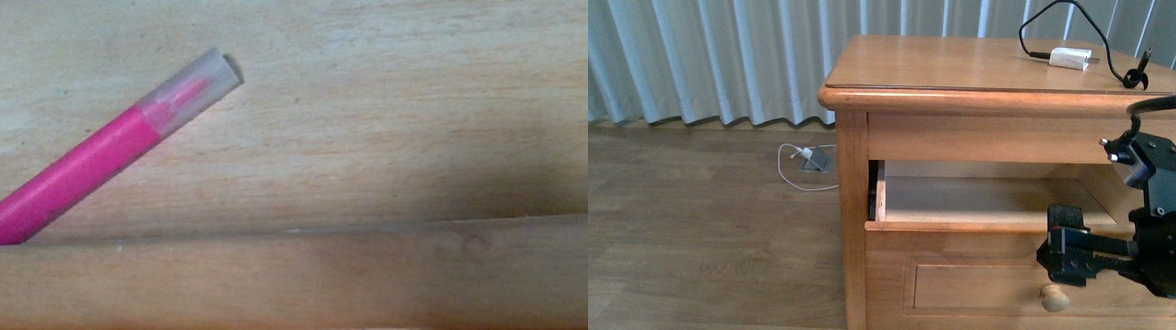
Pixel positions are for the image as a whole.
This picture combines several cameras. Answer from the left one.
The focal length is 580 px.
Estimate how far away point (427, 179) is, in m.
0.182
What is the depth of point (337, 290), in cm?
8.2
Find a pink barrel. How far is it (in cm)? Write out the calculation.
Location: (44, 191)
Edges: (37, 174), (65, 211)
Size in pixels = sqrt((65 - 37)^2 + (211 - 174)^2) = 46 px
Real size: about 1.7 cm
Depth = focal length * real size / size in pixels = 580 * 1.7 / 46 = 21.4 cm
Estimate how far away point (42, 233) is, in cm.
20.8
